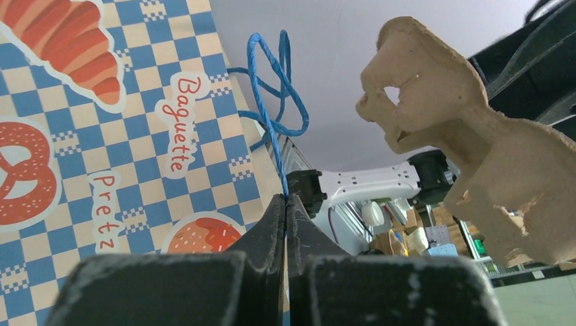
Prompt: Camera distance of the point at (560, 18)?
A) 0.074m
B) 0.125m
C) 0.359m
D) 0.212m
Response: D)

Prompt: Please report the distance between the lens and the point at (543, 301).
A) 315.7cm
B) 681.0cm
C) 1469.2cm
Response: A)

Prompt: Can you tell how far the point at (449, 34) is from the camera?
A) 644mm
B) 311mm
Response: A)

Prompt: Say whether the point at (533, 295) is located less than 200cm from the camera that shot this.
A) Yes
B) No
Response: B)

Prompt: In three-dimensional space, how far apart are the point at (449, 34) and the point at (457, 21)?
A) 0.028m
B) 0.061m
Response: A)

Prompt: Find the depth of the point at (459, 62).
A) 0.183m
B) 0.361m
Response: A)

